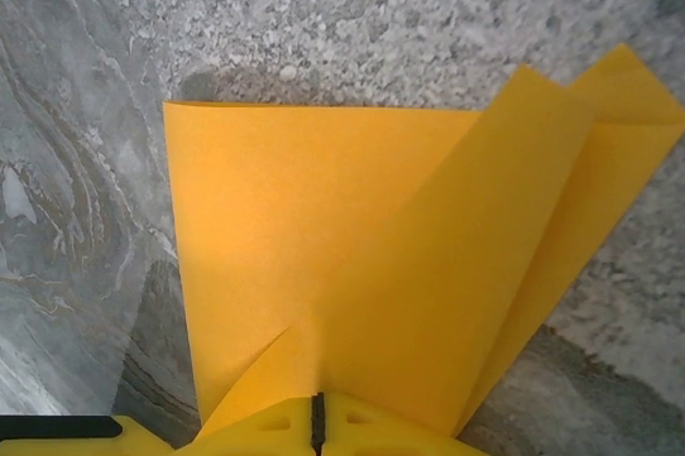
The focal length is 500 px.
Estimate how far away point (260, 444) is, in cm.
7.2
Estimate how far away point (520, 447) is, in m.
0.073
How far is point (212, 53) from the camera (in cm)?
9.0
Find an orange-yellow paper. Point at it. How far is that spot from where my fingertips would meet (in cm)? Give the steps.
Where the fingertips would meet: at (319, 421), depth ≈ 9.3 cm
Orange-yellow paper: at (378, 253), depth ≈ 7.7 cm
Ahead = object depth − fingertip depth = 7.7 − 9.3 = -1.6 cm
Right of the fingertips ≈ 0.9 cm
Down from the fingertips ≈ -3.2 cm
Straight-line distance = √(ahead² + right² + down²) = √((-1.6)² + 0.9² + (-3.2)²) = 3.7 cm
